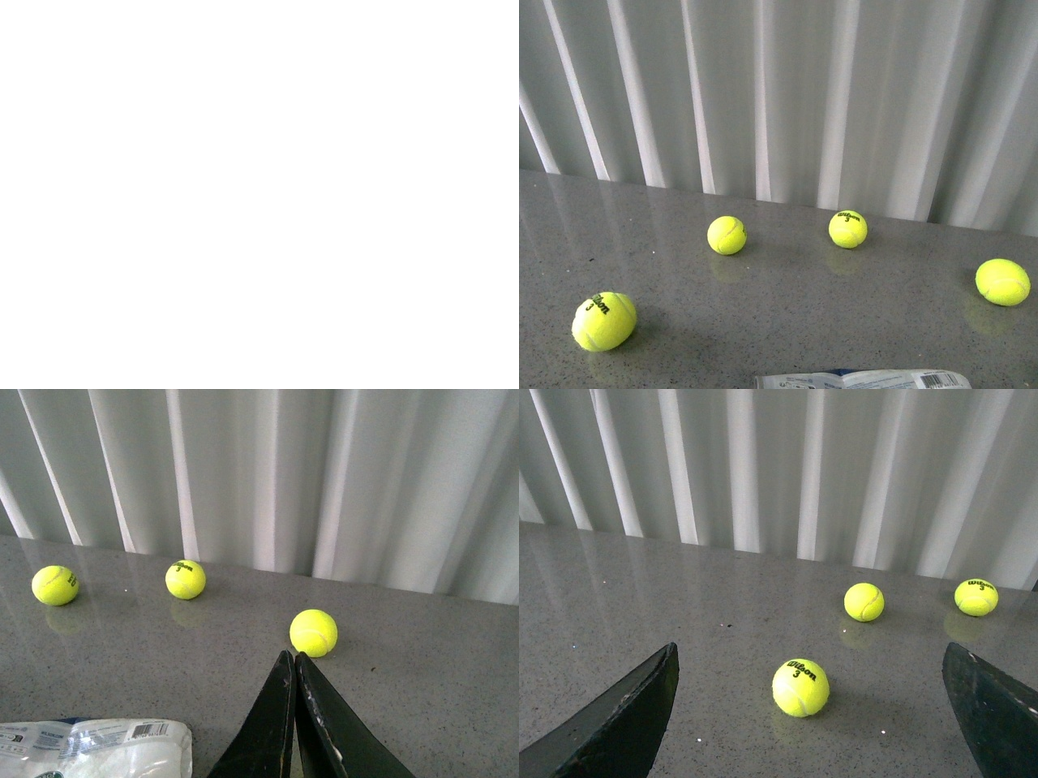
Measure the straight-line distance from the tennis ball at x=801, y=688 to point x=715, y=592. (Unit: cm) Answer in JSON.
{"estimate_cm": 31.6}

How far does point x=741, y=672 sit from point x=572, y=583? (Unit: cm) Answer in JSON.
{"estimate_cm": 41.2}

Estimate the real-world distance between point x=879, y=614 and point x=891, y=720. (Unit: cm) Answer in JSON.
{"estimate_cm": 19.9}

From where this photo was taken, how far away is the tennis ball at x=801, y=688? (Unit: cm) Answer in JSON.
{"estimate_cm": 36.1}

